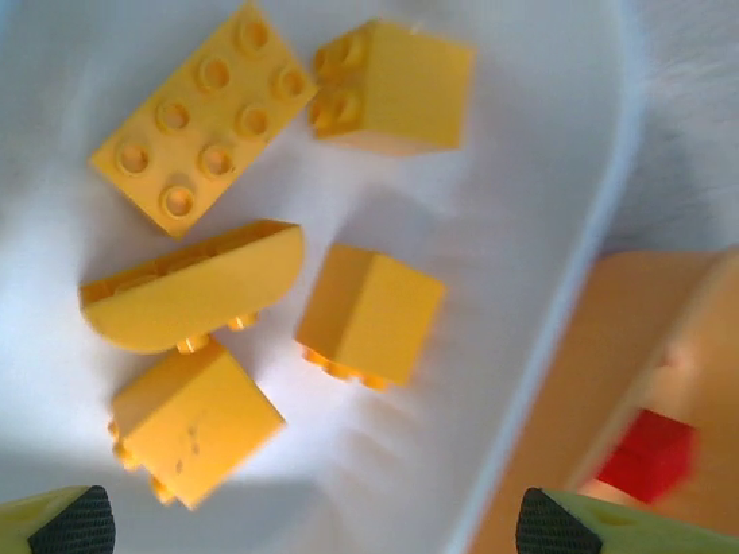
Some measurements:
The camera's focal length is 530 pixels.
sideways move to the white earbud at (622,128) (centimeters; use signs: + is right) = no white earbud in this image
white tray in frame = YES
